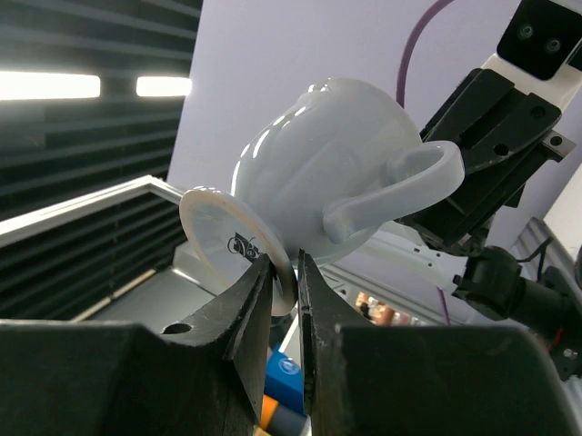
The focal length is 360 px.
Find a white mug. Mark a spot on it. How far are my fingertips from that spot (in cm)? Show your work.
Where the fingertips would meet: at (285, 260), depth ≈ 14.9 cm
White mug: at (342, 165), depth ≈ 14.8 cm
Forward = object depth - fingertip depth = 14.8 - 14.9 = -0.1 cm
Right of the fingertips ≈ 2.3 cm
Down from the fingertips ≈ -3.9 cm
Distance = √(forward² + right² + down²) = √((-0.1)² + 2.3² + (-3.9)²) = 4.5 cm
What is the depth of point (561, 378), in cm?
42.1
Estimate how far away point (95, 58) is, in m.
2.156
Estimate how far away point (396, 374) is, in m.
0.031
